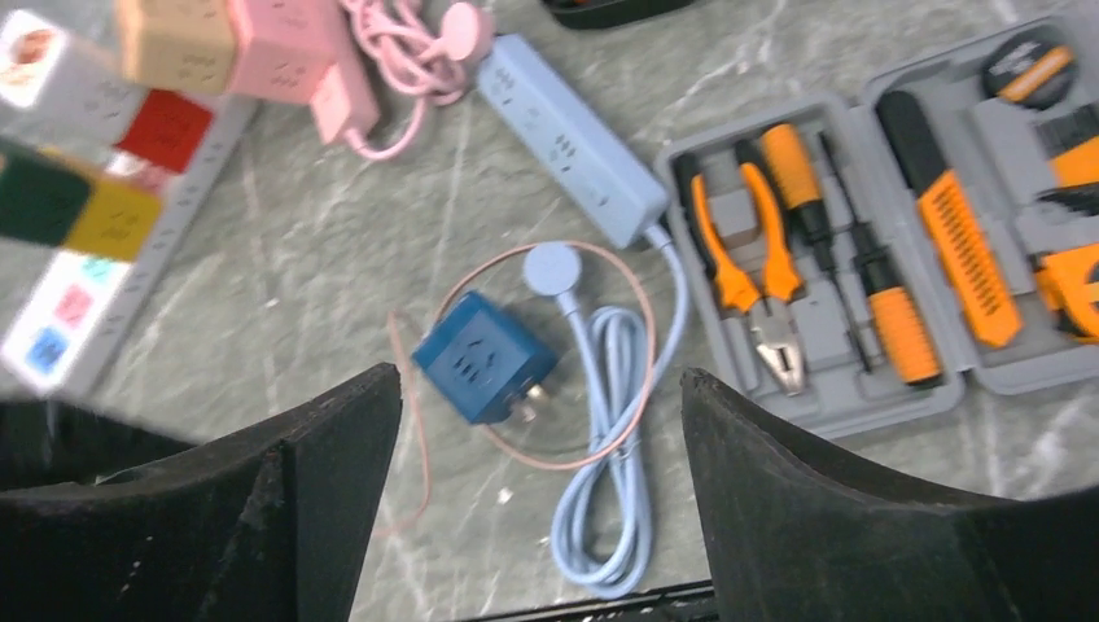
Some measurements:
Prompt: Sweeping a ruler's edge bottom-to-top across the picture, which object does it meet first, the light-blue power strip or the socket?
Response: the socket

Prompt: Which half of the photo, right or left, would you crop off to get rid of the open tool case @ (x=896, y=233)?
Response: right

